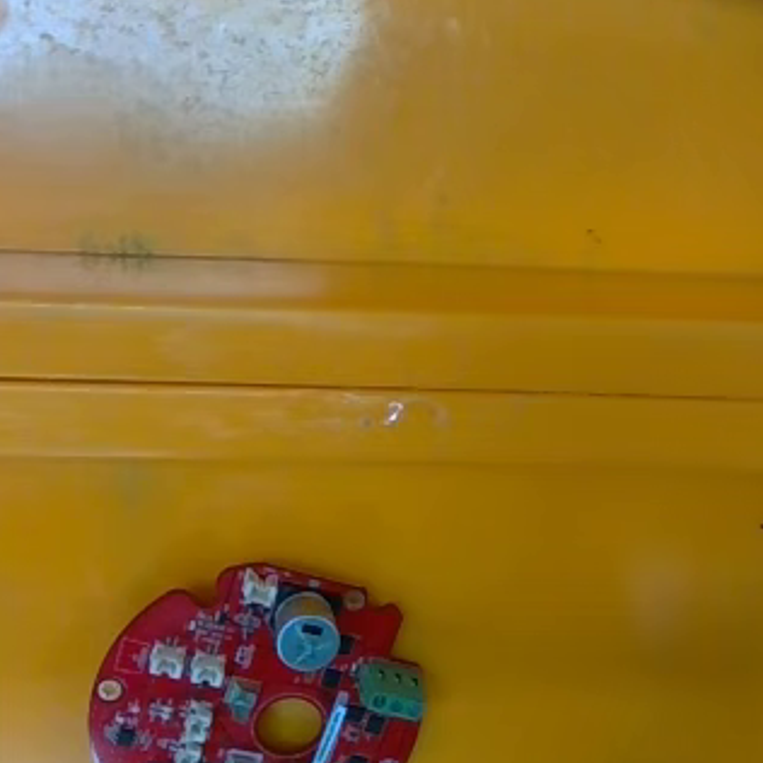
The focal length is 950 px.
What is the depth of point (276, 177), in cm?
23.3
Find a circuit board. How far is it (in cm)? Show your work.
Position in the image: (184, 703)
Endpoints: (95, 761), (399, 659)
Span in the image = √((399 - 95)² + (761 - 659)²) = 321 px
Actual span ≈ 8.8 cm
Depth = focal length · actual span / span in the image = 950 · 8.8 / 321 = 26.0 cm
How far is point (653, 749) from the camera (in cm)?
28.6
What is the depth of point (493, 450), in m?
0.190
